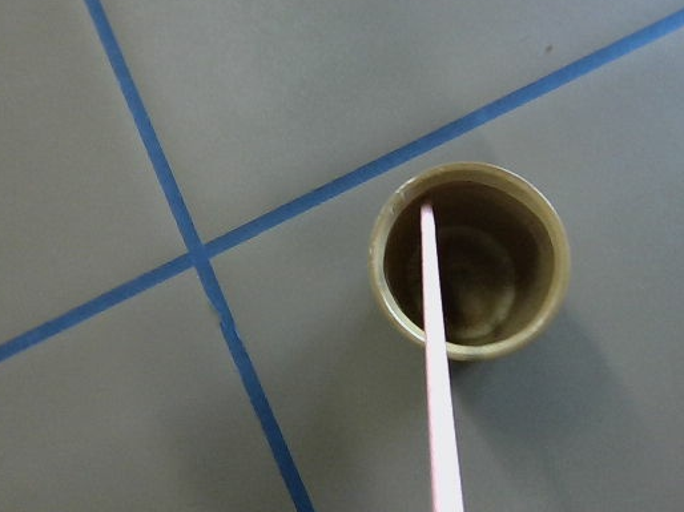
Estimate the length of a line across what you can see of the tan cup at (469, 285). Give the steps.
Actual size ≈ 9.3 cm
Edge pixels: (469, 162), (469, 359)
Apparent size = 359 − 162 = 197 px
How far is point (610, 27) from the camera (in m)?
0.392
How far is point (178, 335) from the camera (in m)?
0.389
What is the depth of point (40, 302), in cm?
40.0
